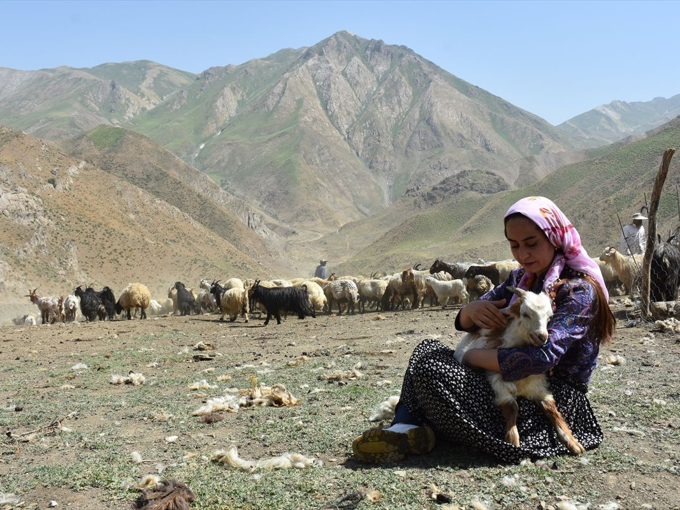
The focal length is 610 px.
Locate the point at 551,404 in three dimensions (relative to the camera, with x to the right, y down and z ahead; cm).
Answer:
(122, 87, 349)

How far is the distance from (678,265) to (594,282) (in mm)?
9054

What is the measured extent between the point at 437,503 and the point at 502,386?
29.5 inches

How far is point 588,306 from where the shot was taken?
11.1ft

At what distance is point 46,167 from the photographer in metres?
47.2

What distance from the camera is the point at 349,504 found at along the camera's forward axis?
3.22m

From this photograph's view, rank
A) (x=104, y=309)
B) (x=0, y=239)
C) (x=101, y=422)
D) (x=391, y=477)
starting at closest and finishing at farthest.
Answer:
(x=391, y=477) < (x=101, y=422) < (x=104, y=309) < (x=0, y=239)

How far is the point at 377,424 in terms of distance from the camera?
15.2 ft

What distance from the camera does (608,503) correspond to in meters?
3.07

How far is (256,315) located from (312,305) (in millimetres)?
2347

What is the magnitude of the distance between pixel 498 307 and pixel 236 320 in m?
13.8

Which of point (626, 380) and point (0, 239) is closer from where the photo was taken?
point (626, 380)

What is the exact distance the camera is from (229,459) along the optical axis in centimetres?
403

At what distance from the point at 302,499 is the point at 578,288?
6.38 ft

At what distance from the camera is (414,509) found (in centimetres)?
311

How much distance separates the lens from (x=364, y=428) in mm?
4659

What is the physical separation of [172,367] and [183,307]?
49.9 feet

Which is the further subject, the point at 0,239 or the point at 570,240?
the point at 0,239

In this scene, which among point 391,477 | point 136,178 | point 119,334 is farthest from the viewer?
point 136,178

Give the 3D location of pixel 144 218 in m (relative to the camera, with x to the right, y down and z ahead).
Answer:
(-16.74, -3.14, 52.10)

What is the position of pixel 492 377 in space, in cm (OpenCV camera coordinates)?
(89, 71, 350)

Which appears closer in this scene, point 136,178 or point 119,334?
point 119,334

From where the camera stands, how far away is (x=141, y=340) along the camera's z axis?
12.7 meters
